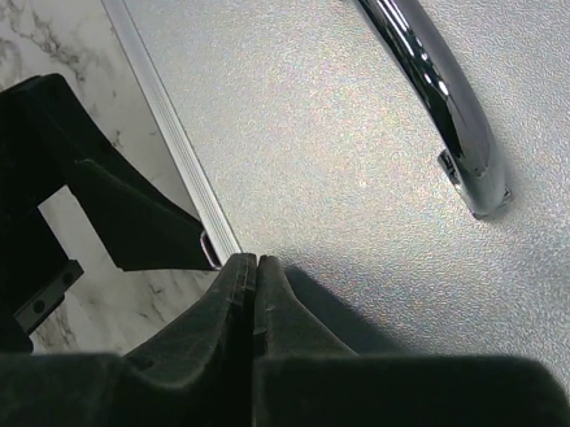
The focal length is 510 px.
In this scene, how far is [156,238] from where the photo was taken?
233 mm

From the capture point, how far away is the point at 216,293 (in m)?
0.107

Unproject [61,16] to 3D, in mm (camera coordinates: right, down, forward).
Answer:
(-196, -173, 436)

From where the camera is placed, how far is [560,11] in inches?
4.97

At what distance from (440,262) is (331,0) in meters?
0.084

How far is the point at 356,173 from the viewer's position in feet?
0.483

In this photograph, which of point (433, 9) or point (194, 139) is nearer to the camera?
point (433, 9)

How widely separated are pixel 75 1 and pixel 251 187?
1.192 ft

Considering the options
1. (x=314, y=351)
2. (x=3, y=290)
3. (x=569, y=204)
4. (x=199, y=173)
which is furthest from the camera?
(x=3, y=290)

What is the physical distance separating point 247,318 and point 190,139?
90mm

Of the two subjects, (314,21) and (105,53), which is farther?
(105,53)

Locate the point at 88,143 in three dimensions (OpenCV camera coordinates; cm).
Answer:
(-8.8, -3.1, 22.6)

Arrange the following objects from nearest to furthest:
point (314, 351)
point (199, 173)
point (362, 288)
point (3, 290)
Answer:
point (314, 351)
point (362, 288)
point (199, 173)
point (3, 290)

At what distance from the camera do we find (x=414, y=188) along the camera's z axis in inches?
5.50

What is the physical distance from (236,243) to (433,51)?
90 millimetres

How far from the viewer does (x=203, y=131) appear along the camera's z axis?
0.558 feet

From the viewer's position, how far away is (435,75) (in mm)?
91

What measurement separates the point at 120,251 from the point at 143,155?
15.2 cm

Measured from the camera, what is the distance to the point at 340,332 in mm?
145

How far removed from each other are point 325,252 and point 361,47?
2.41 inches

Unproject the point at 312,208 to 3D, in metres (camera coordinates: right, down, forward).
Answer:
(0.008, -0.002, 0.152)

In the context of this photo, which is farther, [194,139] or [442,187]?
[194,139]

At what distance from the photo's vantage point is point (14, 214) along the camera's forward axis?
217 millimetres
